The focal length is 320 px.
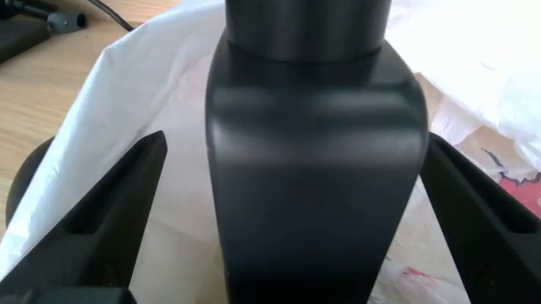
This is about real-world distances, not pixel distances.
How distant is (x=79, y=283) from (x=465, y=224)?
0.096 m

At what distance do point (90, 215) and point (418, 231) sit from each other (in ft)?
0.469

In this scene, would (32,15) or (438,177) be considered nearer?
(438,177)

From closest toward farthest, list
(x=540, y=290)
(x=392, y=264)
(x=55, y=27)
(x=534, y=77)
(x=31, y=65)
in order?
(x=540, y=290), (x=392, y=264), (x=534, y=77), (x=31, y=65), (x=55, y=27)

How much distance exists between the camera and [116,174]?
0.094m

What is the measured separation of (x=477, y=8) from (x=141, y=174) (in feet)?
0.651

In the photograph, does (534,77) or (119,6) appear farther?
(119,6)

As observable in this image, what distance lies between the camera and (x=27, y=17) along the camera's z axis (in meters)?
0.403

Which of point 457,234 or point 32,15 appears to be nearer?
point 457,234

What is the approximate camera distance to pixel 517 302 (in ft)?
0.230

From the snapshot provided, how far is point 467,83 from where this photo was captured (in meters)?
0.183

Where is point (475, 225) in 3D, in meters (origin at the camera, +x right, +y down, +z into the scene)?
(0.054, 0.020, 0.084)

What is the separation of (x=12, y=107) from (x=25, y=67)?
0.082 metres

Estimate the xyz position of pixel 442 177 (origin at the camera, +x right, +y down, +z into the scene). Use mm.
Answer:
(54, 8, 101)

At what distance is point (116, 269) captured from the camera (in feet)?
0.264

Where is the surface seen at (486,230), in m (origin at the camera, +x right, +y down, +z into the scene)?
(0.054, 0.020, 0.080)

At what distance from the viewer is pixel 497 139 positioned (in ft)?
0.609

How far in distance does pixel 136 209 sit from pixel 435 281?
124 millimetres

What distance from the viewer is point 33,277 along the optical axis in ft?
0.206

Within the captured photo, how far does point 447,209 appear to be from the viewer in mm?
98

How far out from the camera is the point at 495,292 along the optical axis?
0.077 m

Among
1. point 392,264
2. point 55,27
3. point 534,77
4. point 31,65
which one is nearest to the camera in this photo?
point 392,264
